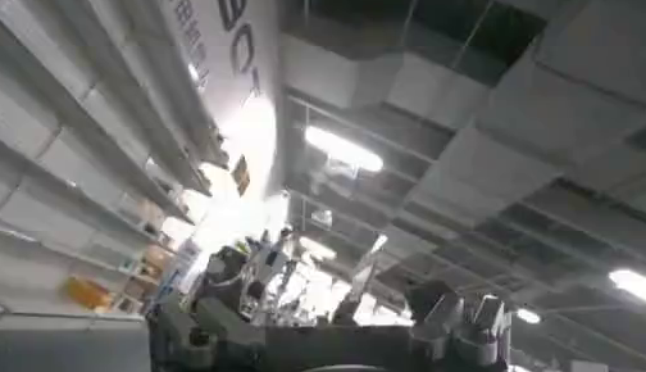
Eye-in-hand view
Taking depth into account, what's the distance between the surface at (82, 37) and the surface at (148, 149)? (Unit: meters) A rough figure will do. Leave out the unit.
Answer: 1.2
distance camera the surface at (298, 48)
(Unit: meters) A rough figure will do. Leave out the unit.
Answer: 4.6
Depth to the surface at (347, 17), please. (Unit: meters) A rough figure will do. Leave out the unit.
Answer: 4.4
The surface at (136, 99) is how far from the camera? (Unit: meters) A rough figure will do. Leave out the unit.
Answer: 2.3
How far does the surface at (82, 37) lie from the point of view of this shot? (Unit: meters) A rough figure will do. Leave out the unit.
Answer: 1.9
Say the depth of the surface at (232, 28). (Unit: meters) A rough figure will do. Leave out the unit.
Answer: 3.4
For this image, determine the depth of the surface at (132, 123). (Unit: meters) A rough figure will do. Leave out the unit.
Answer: 2.6
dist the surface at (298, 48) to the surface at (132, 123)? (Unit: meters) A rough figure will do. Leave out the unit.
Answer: 2.4
